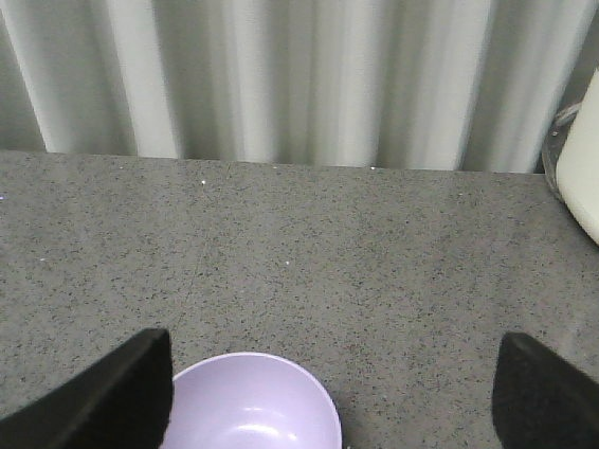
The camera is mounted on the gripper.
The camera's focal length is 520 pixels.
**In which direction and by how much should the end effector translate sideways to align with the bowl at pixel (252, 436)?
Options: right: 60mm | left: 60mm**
left: 60mm

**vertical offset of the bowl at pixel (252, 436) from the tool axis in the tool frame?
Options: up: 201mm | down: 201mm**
down: 201mm

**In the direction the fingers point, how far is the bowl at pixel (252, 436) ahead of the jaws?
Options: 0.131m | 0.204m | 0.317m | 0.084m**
0.204m

